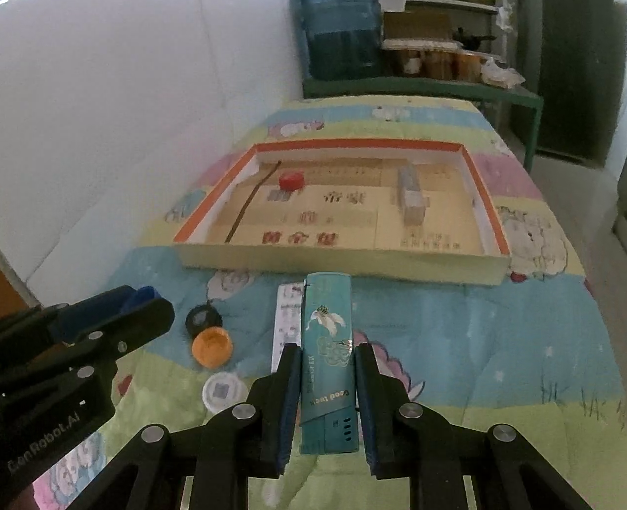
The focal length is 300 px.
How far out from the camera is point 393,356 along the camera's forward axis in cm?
19.1

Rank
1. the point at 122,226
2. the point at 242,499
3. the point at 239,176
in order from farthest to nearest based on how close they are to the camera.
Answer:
the point at 239,176 > the point at 122,226 > the point at 242,499

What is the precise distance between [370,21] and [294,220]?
873 millimetres

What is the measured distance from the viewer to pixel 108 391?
79 mm

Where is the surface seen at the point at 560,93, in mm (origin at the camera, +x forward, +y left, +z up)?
(1218, -1503, 1046)

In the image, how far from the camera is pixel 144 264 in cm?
30.7

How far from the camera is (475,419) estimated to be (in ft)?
0.479

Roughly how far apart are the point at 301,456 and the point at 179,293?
184 mm

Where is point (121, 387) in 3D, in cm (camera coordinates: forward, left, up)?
(19.4, 15.9, -10.4)

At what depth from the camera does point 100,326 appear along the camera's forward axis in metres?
0.103

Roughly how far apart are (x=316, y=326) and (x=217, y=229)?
0.235 m

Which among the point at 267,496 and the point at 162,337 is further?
the point at 162,337

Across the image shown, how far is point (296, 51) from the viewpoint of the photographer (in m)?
0.814

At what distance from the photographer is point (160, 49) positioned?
325 millimetres

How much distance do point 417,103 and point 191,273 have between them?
24.70 inches

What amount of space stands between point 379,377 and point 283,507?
0.114m

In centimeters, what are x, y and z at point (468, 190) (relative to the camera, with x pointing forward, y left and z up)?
(32.0, -18.0, 7.8)

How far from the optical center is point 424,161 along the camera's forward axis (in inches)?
15.03

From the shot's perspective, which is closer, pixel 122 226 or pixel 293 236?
pixel 293 236

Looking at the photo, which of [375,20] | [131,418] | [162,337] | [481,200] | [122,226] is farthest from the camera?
[375,20]

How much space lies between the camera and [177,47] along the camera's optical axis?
1.167 feet

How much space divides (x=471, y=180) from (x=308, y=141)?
8.88 inches

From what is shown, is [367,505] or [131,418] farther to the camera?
[131,418]
